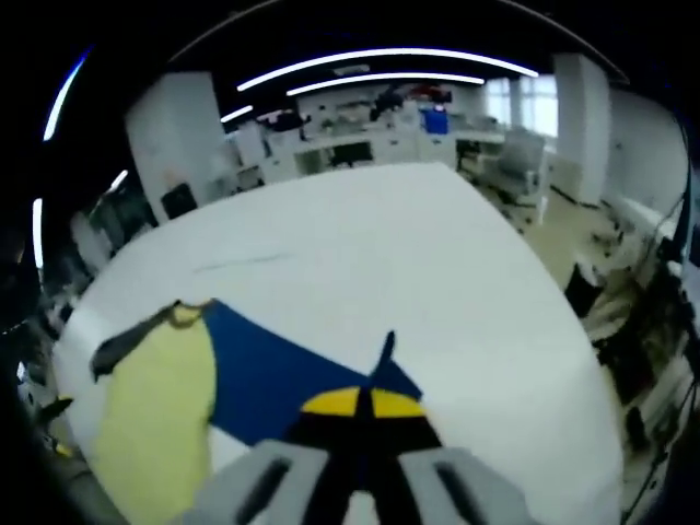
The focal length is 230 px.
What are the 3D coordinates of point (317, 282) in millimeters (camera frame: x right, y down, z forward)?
(-63, 3, 352)

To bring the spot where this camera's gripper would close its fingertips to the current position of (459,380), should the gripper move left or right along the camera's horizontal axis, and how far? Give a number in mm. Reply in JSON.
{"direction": "right", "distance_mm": 90}

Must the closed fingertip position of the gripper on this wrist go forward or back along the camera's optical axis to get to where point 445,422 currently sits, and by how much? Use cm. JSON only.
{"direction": "forward", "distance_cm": 4.0}

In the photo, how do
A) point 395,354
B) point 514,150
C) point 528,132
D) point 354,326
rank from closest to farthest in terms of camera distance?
point 395,354 < point 354,326 < point 528,132 < point 514,150

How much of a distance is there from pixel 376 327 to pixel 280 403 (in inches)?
5.57

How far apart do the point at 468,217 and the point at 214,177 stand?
2886 millimetres

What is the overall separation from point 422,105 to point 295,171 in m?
3.52

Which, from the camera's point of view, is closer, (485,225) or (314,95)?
(485,225)

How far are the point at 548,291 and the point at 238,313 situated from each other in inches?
18.81

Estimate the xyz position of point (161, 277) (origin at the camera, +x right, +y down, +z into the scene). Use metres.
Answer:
(-0.571, -0.011, 0.483)

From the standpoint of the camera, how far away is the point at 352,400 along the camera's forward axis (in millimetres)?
92

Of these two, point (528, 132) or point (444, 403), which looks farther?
point (528, 132)

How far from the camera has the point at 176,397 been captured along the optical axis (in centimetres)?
19.3

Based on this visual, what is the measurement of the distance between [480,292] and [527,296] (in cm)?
7.5

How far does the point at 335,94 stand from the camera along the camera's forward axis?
12.402 feet

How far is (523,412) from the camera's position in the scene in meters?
0.15

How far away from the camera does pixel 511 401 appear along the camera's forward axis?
6.44 inches

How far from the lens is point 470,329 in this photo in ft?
0.79

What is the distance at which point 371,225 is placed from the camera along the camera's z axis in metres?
0.46

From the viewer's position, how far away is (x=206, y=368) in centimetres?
23.9

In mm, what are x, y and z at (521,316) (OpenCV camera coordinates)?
(208, 46, 237)

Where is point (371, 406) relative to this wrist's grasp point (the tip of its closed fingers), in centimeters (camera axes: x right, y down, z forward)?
(-0.5, 0.2, -3.4)

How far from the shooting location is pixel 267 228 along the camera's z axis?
1.798ft

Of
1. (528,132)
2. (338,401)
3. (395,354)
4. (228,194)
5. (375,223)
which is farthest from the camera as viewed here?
(228,194)

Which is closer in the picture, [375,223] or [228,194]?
[375,223]

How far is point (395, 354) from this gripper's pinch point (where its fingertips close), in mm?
116

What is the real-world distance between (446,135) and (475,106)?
3.23 m
